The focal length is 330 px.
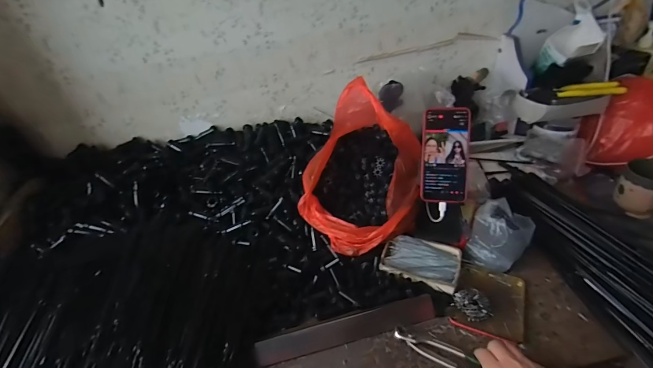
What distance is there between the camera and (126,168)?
30.03 inches

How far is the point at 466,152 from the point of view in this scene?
56.5 cm

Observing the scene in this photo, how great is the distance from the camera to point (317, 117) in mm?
879

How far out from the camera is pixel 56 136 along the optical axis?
2.544 feet

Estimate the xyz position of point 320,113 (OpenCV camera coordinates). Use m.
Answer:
(-0.016, -0.189, 0.873)

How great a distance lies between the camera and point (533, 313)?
505 millimetres

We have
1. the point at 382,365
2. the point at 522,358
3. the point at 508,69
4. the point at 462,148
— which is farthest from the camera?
the point at 508,69

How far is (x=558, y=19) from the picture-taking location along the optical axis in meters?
0.828

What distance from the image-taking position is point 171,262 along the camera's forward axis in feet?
1.877

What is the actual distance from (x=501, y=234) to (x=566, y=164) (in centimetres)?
34.7

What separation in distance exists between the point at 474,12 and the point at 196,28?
658 mm

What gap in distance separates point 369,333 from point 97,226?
1.910 ft

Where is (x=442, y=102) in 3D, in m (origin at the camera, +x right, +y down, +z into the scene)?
(0.276, -0.194, 0.780)

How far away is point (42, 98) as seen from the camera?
29.02 inches

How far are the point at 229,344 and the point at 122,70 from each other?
0.638 metres

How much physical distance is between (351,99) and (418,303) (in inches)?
15.17

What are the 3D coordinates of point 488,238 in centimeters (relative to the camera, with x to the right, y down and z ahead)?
(27.4, 9.3, 55.5)

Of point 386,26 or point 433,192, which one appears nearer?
point 433,192

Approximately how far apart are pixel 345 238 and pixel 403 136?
0.215 metres

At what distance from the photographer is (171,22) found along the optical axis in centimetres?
69.6

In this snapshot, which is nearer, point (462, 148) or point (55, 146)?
point (462, 148)

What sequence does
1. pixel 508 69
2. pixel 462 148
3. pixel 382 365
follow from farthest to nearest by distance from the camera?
pixel 508 69 > pixel 462 148 > pixel 382 365

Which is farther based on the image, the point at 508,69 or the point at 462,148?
the point at 508,69
